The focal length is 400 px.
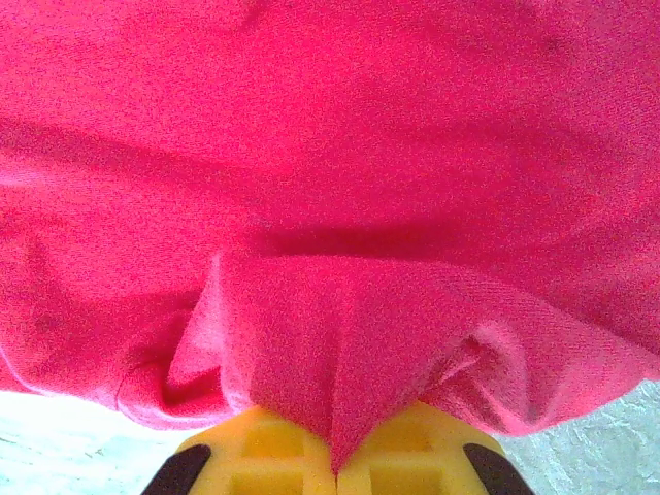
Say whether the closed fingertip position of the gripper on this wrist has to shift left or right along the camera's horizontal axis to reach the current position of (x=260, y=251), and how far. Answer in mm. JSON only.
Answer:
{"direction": "left", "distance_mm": 26}

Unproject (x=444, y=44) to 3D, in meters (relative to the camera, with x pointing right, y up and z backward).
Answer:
(0.033, 0.060, -0.117)

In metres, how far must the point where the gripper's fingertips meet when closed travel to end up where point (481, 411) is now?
0.06

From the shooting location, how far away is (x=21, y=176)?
0.485 feet

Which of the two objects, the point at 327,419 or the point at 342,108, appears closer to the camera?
the point at 327,419

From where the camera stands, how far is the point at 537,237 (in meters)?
0.13

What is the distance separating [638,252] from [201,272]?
144 mm

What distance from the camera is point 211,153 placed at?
14.1 cm

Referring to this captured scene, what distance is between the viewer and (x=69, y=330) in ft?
0.51

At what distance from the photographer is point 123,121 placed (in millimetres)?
144

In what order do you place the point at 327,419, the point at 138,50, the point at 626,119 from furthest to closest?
the point at 138,50 > the point at 626,119 > the point at 327,419

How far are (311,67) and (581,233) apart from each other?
0.324 feet

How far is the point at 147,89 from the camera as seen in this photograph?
5.47 inches

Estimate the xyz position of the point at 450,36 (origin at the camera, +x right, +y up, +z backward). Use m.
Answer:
(0.035, 0.062, -0.117)

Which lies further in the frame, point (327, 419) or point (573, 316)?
point (573, 316)

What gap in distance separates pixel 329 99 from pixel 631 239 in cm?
10.3

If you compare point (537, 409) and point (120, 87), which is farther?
point (120, 87)

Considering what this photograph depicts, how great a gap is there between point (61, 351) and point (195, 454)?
123 millimetres

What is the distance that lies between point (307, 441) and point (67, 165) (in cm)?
13.6

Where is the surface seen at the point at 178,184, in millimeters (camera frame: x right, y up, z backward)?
(-54, 23, -142)

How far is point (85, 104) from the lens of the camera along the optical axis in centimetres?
14.4

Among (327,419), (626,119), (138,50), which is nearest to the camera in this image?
(327,419)

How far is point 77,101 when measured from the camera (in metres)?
0.14

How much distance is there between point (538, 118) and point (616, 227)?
4.1cm

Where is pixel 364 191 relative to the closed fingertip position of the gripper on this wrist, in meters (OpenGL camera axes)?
(0.010, 0.054, -0.039)

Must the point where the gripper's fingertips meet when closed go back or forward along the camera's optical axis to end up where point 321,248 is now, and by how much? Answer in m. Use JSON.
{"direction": "forward", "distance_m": 0.045}

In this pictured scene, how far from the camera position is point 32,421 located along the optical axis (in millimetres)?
204
